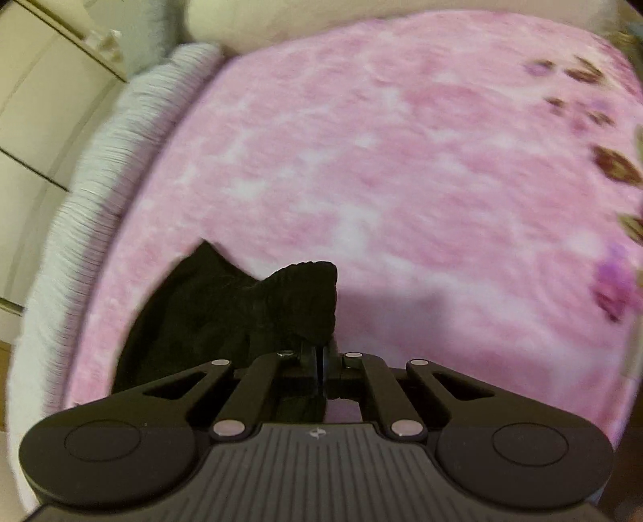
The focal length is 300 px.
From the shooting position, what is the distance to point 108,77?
1.208 meters

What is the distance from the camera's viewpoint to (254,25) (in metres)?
0.525

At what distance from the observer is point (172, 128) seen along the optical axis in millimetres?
667

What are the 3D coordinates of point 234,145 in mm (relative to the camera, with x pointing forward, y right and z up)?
(469, -153, 227)

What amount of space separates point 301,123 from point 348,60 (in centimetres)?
14.6

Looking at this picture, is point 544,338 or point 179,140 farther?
point 179,140

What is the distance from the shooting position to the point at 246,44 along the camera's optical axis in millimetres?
602

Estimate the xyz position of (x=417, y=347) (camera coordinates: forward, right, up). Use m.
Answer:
(0.219, 0.073, -0.055)

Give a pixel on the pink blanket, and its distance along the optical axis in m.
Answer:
[362, 161], 0.314 m

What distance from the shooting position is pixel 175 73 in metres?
0.615

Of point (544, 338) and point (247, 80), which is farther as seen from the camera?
point (247, 80)

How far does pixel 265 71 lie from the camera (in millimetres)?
528

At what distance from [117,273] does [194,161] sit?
0.304 meters

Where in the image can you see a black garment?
(225, 305)

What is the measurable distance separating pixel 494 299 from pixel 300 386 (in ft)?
0.571

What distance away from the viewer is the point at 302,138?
15.02 inches

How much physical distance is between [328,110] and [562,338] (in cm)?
38.5

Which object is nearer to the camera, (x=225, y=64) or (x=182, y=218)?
(x=182, y=218)

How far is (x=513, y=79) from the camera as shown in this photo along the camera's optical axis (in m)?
0.237
